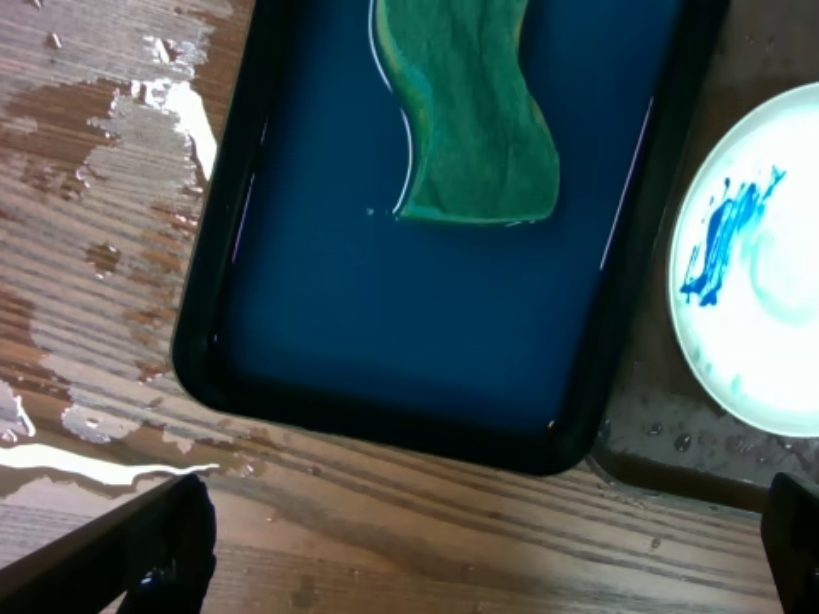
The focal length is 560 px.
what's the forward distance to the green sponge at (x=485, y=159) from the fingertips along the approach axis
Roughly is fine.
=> around 17 centimeters
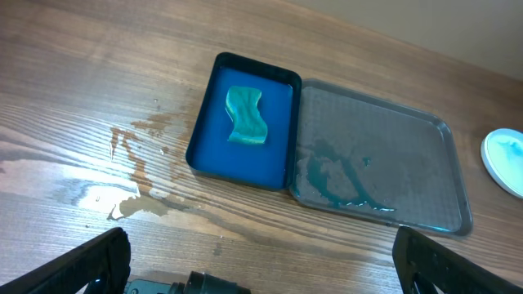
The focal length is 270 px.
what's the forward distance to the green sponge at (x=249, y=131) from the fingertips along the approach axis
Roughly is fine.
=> around 38 centimeters
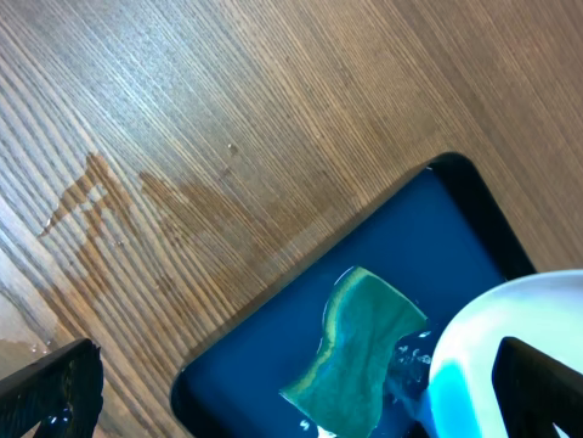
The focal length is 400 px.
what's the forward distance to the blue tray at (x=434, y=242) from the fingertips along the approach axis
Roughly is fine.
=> around 21 centimeters
